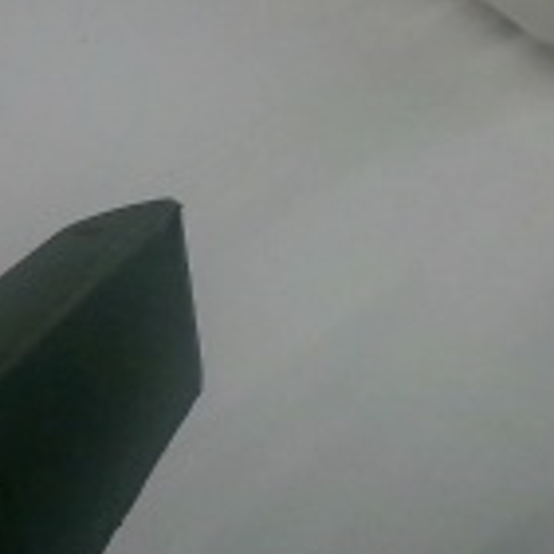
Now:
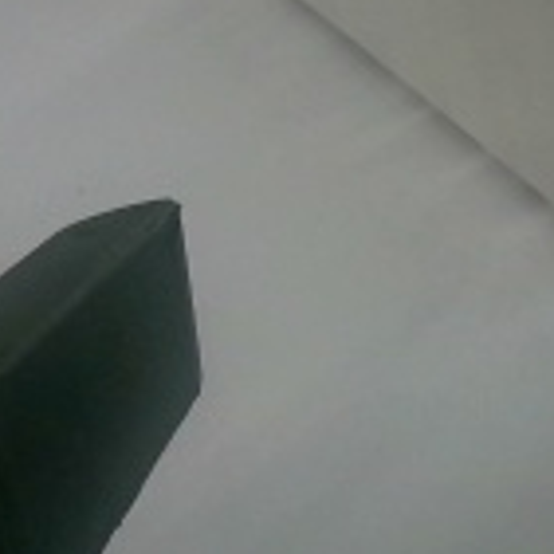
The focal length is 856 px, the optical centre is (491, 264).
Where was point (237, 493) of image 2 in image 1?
[228, 275]
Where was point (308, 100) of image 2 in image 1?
out of view
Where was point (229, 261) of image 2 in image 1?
[223, 92]
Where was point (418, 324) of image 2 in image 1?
[396, 136]
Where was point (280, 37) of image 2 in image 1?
out of view
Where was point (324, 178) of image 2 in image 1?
[312, 22]
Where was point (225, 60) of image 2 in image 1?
out of view
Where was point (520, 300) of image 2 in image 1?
[492, 114]
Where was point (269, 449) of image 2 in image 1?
[257, 240]
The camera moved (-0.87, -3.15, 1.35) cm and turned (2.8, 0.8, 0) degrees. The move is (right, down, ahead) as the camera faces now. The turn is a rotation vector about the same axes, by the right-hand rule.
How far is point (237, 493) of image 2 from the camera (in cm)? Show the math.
Same point in image 1: (228, 275)
Lens distortion: small
Corrected for the turn = (228, 275) rotated by (-2.8, -0.8, 0) degrees = (214, 317)
Shift in y = 317 − 493 = -176 px
Pixels from centre = 317 − 264 = 53 px
Depth = (focal length × move down − pixels from centre × move ahead) / shift = (856 × (-3.15) − 53 × 1.35) / (-176) = (-2696.4 − 71.55) / (-176) = -2767.95 / (-176) = 15.7 cm
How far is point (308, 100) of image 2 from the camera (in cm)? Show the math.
Same point in image 1: out of view, so can't triangulate
Depth by eye ≈ 23.6 cm
